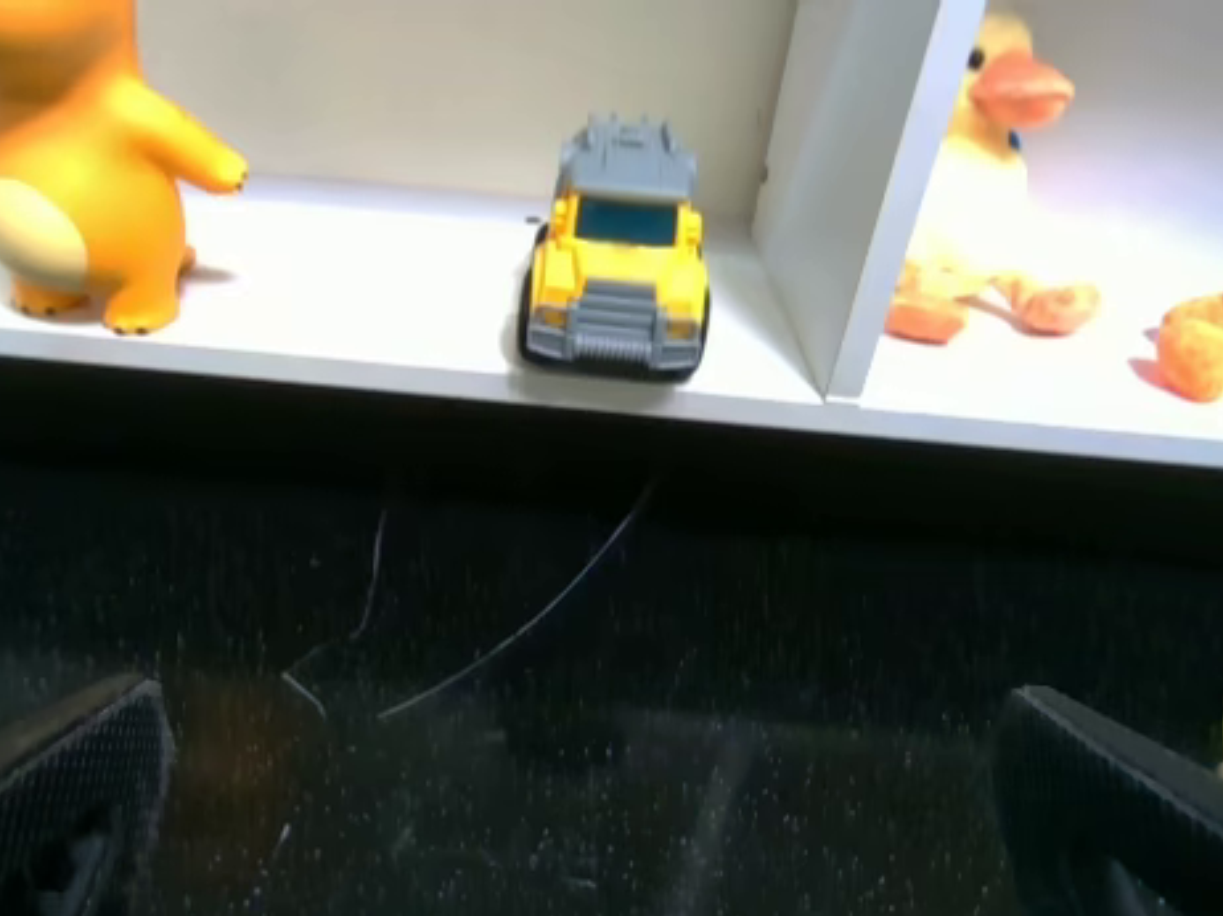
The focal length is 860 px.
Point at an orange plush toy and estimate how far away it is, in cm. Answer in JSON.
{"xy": [88, 144], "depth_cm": 26.7}
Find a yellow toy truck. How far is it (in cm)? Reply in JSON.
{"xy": [612, 316], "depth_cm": 27.4}
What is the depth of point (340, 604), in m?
0.33
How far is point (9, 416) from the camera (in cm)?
42.1
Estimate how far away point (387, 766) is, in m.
0.27
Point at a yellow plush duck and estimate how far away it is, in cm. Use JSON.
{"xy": [964, 255], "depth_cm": 33.5}
